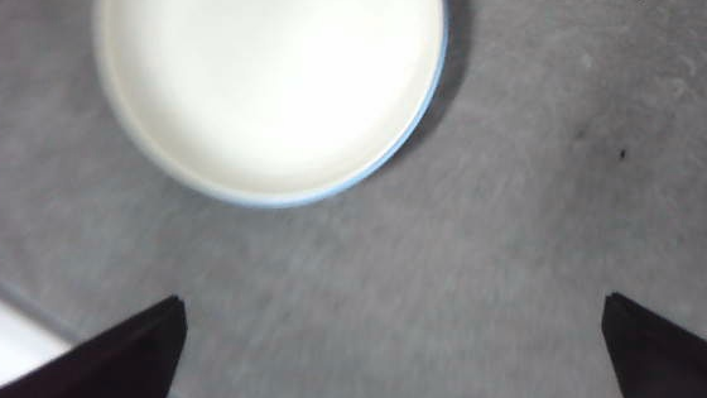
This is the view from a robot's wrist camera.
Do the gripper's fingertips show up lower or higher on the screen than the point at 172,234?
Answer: Lower
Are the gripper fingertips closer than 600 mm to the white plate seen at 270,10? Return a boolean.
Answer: True
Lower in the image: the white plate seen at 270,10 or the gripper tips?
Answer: The gripper tips
